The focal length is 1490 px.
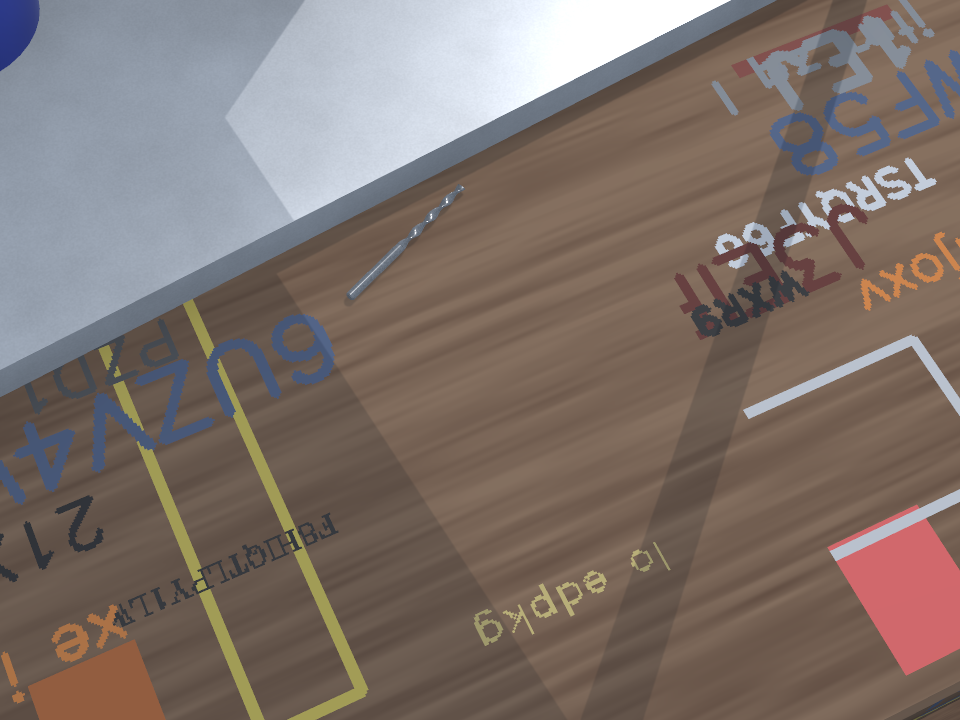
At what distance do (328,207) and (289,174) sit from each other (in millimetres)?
16

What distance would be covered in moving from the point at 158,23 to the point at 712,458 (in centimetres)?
22.8

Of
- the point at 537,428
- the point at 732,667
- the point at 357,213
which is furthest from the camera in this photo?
the point at 357,213

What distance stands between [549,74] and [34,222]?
0.17 m

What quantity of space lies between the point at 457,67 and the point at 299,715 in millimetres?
211

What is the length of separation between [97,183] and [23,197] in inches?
0.89

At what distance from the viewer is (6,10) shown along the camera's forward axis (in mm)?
458

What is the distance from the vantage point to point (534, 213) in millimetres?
474

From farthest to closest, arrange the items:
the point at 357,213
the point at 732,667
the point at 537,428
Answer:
the point at 357,213, the point at 537,428, the point at 732,667

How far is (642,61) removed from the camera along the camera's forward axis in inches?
19.55

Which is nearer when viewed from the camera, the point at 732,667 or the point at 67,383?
the point at 732,667

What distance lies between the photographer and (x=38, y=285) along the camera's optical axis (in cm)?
44.3

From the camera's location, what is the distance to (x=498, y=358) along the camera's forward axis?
451mm

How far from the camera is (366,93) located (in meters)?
0.48

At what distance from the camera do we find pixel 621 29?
0.49 m

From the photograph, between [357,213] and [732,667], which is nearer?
[732,667]

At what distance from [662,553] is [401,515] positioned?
0.07m

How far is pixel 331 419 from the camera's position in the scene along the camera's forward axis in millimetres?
440

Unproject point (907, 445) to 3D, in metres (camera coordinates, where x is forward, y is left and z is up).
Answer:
(0.440, -0.126, -0.025)

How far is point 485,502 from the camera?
43.0 cm

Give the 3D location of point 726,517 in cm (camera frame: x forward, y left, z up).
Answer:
(42.9, -7.1, -4.5)

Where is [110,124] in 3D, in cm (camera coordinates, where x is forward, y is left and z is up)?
(47.0, 11.6, 7.4)
